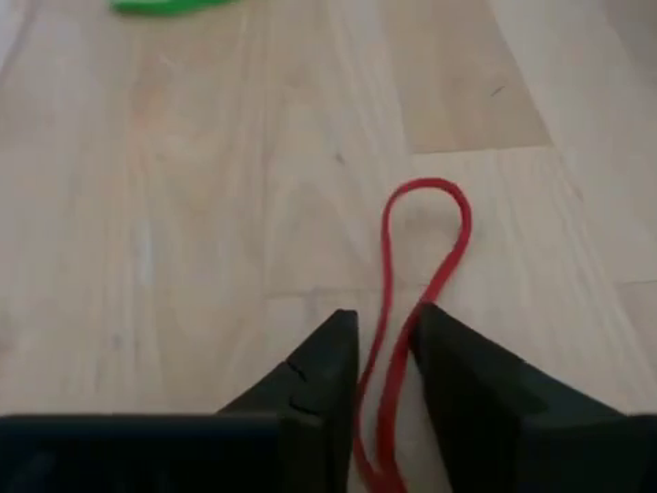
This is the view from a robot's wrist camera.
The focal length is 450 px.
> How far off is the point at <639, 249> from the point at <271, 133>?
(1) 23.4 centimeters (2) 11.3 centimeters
(2)
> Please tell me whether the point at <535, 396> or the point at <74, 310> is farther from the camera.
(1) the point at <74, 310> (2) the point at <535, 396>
(1)
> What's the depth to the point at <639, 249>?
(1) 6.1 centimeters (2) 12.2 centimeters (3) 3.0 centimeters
(2)
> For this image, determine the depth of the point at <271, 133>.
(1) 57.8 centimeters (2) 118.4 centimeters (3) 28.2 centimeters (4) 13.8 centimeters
(4)
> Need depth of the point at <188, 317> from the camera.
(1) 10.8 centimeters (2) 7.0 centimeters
(1)
